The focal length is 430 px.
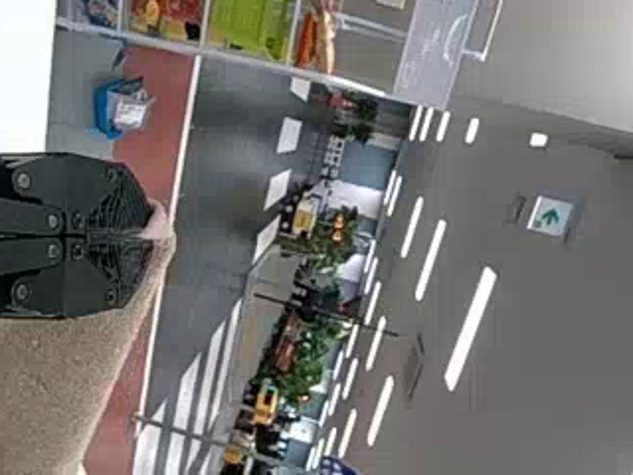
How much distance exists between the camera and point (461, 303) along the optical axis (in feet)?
15.471

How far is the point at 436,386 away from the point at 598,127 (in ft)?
11.823

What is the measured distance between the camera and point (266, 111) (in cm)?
522.4

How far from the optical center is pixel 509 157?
175.58 inches

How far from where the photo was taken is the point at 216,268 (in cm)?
478.3

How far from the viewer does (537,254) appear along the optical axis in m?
3.308

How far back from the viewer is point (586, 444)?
2247 mm

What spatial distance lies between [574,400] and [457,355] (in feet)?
6.255

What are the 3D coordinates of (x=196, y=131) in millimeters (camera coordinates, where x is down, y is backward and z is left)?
(-800, -3191, 906)

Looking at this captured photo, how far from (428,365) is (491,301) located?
1700mm

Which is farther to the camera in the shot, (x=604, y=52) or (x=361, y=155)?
(x=361, y=155)

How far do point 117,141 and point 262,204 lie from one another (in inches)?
169.56

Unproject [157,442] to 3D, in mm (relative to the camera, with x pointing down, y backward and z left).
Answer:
(2044, -4189, 1591)

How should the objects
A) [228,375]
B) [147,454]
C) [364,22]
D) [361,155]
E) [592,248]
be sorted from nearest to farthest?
[364,22]
[592,248]
[147,454]
[228,375]
[361,155]

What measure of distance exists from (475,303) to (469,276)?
0.564 m

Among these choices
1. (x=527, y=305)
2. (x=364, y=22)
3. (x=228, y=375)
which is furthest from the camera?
(x=228, y=375)

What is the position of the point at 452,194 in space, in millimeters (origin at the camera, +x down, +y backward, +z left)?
(-634, -6453, -2002)

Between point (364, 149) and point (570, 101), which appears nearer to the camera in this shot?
point (570, 101)

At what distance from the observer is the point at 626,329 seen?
2.190 m

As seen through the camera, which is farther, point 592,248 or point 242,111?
point 242,111

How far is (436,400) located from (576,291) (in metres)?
2.491

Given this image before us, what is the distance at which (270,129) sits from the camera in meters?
5.737

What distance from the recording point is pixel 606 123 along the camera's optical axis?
1855 mm
